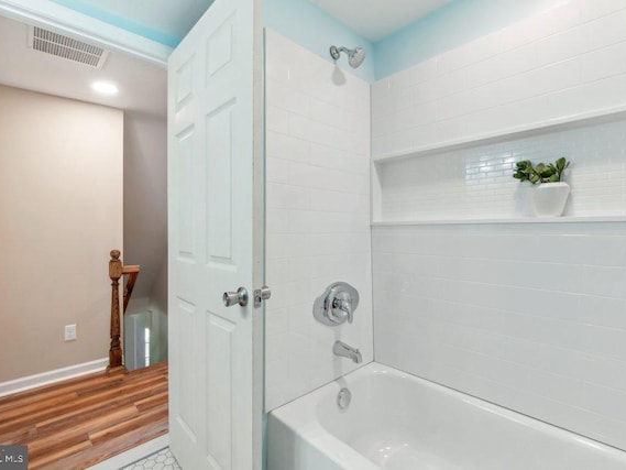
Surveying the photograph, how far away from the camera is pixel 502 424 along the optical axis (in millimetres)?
1418

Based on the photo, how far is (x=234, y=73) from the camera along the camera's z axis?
1127 mm

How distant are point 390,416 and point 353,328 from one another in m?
0.50

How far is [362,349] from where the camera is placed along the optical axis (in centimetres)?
187

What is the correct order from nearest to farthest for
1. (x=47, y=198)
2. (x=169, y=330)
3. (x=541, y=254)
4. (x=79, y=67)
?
1. (x=541, y=254)
2. (x=169, y=330)
3. (x=79, y=67)
4. (x=47, y=198)

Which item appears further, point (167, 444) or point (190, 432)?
point (167, 444)

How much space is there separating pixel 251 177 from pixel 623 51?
4.81ft

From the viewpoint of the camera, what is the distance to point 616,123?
1266mm

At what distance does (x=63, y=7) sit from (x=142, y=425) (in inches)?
89.2

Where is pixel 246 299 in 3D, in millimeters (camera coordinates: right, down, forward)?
(-227, 223, 1068)

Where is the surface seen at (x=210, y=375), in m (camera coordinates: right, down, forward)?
(-0.43, 0.58, 1.29)

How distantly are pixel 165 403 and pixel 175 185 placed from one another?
1.62 metres

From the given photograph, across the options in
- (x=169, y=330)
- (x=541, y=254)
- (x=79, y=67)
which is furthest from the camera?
(x=79, y=67)

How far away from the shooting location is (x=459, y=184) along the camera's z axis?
168 cm

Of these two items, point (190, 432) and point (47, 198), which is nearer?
point (190, 432)

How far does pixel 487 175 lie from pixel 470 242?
1.14 feet

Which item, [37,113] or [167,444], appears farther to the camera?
[37,113]

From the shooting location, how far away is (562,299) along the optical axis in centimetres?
133

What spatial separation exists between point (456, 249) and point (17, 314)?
321 cm

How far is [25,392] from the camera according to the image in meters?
2.37

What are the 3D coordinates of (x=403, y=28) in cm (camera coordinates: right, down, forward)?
(53, -123, 188)

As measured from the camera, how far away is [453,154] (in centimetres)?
171

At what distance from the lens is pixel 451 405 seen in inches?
61.9
